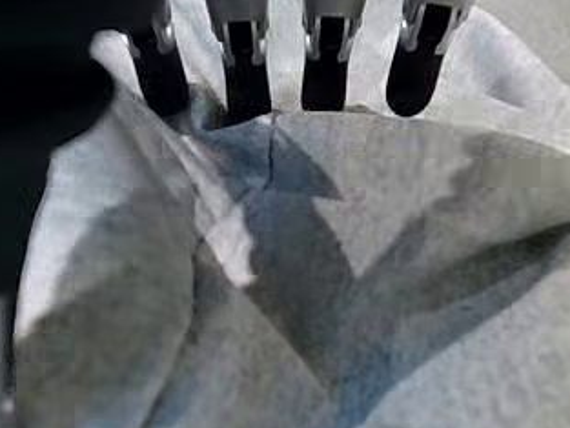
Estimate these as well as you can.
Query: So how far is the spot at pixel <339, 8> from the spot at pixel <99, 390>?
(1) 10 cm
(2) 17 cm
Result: (1) 10 cm
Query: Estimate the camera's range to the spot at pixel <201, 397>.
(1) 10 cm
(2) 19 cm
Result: (1) 10 cm
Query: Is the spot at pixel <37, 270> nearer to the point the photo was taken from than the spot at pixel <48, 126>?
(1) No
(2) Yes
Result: (1) No
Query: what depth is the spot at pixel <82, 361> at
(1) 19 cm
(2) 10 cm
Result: (2) 10 cm
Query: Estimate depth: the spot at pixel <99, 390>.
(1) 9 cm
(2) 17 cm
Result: (1) 9 cm
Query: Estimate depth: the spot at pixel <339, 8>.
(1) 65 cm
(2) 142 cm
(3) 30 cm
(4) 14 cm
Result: (4) 14 cm
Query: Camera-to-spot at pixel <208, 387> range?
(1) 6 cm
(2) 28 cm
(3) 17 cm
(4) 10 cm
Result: (4) 10 cm
